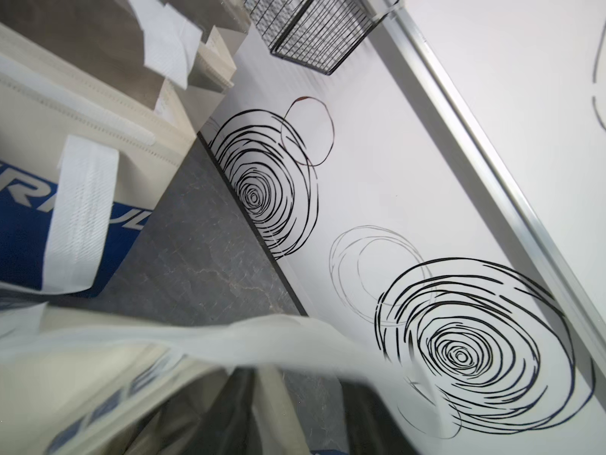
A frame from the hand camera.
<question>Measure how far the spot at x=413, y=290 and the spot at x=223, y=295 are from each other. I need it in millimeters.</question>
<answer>347 millimeters.</answer>
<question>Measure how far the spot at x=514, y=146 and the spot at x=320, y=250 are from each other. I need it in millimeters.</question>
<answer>351 millimeters.</answer>
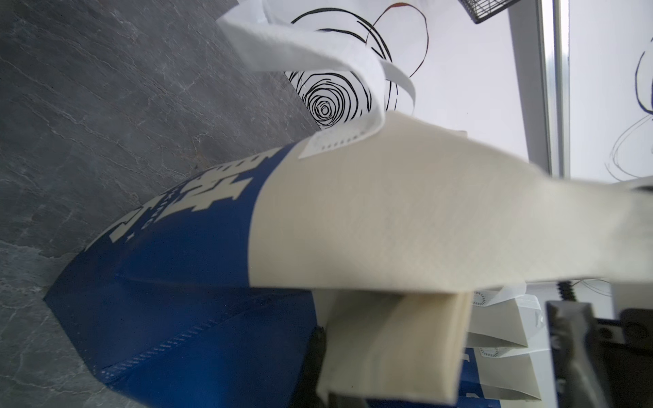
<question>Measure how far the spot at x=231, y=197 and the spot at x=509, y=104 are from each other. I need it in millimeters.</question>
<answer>586 millimeters.</answer>
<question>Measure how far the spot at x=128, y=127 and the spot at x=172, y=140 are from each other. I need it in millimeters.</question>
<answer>39 millimeters.</answer>
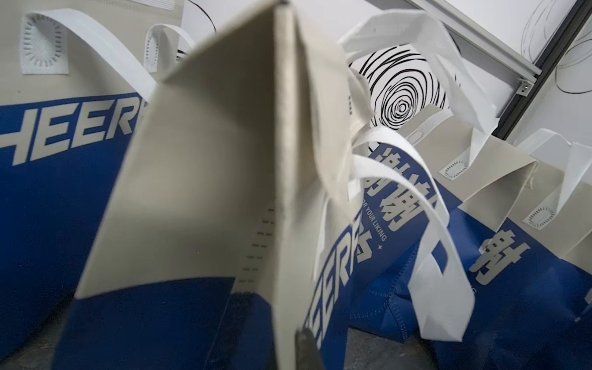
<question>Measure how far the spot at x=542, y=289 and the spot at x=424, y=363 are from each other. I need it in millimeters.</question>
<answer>161 millimeters.</answer>
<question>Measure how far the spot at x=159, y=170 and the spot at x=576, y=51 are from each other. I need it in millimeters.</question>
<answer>957 millimeters.</answer>
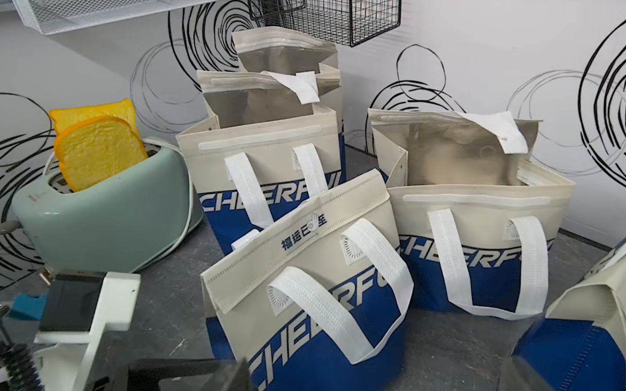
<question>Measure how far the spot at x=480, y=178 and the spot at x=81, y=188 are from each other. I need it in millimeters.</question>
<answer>568 millimeters.</answer>
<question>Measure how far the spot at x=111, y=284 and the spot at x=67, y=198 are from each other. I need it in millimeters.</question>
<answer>392 millimeters.</answer>
